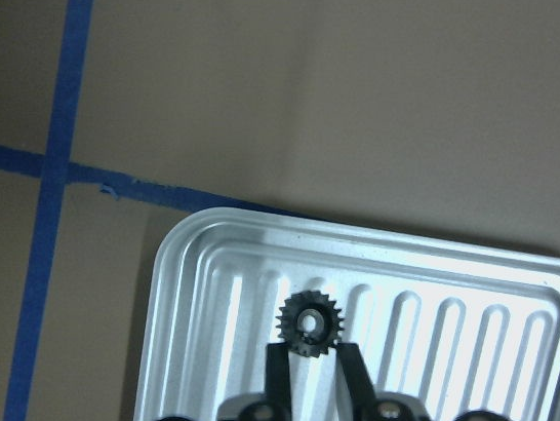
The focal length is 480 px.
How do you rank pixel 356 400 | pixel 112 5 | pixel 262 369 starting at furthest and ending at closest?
pixel 262 369 > pixel 112 5 > pixel 356 400

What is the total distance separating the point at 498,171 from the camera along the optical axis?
0.207 meters

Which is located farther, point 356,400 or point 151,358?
point 151,358

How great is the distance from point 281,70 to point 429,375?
150 millimetres

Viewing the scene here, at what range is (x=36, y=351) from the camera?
212mm

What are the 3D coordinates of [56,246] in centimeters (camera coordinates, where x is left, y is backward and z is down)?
(9.6, -20.4, 1.6)

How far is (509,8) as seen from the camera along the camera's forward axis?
0.196 m

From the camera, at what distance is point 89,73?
0.193m

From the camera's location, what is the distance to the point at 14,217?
0.202m

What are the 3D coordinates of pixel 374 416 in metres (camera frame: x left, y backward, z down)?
(-0.022, -0.113, 0.048)

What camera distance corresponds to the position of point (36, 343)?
21.1 cm

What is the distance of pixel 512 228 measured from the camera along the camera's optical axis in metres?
0.211

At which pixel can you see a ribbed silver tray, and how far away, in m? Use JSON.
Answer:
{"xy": [460, 314], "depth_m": 0.214}

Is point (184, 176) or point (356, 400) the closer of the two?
point (356, 400)

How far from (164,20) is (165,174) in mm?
62

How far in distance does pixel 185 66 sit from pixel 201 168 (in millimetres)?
43

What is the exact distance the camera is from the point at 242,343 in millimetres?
212
